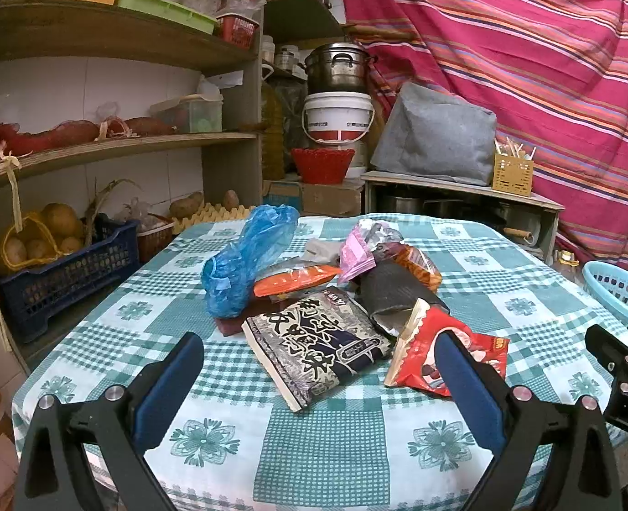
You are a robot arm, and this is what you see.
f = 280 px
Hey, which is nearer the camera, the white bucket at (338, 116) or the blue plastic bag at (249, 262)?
The blue plastic bag
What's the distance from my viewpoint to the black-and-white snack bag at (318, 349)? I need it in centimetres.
21.0 cm
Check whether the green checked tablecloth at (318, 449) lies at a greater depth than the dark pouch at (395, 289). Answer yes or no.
No
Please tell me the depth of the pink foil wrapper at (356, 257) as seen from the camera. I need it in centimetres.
28.4 cm
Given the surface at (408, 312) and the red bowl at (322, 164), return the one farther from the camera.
The red bowl at (322, 164)
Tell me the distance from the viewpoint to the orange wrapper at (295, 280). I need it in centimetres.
26.8 cm
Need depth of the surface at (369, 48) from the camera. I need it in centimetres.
111.1 cm
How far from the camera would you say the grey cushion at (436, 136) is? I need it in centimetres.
89.4 cm
